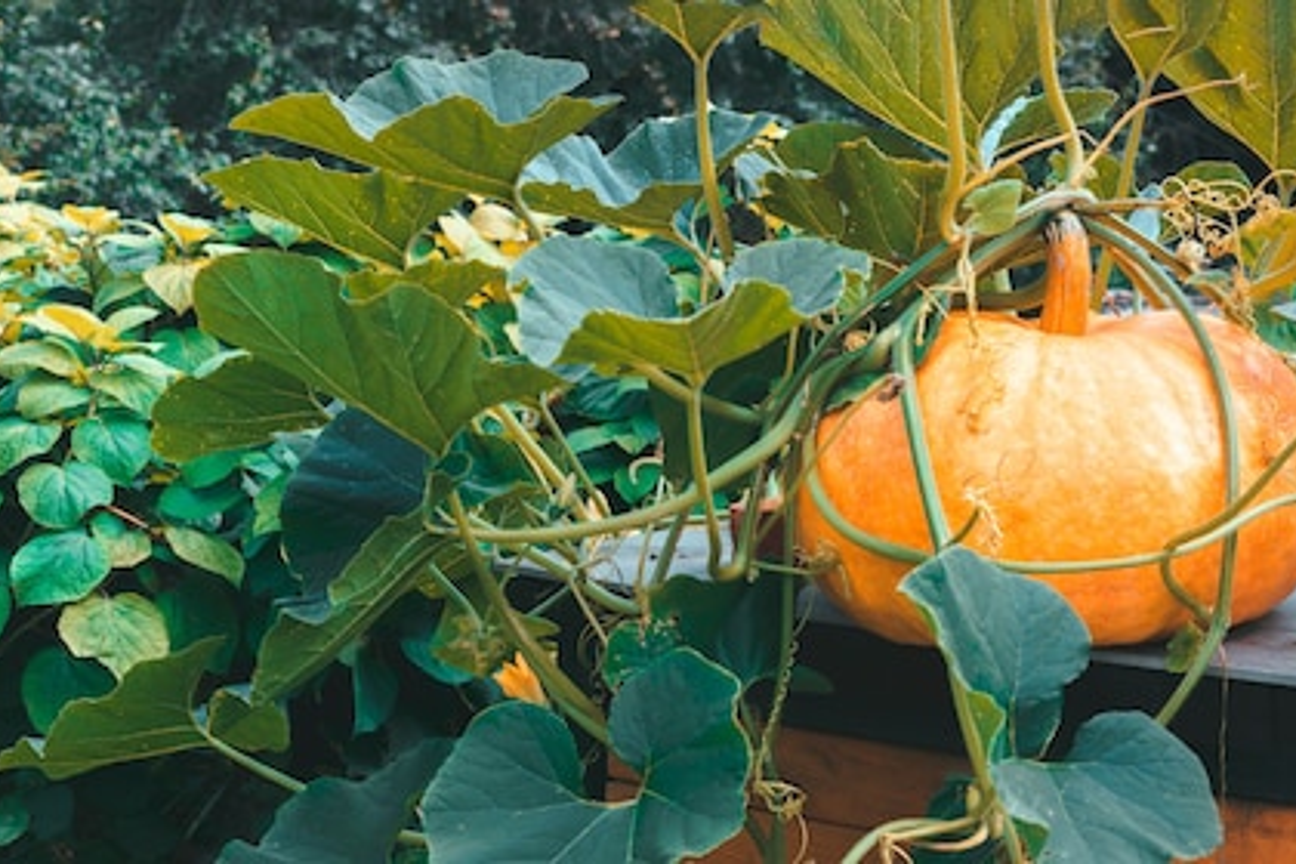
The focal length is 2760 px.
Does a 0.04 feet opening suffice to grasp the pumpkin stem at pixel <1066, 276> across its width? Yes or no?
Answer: No.
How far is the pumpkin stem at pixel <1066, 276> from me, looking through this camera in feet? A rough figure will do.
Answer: Roughly 6 feet.
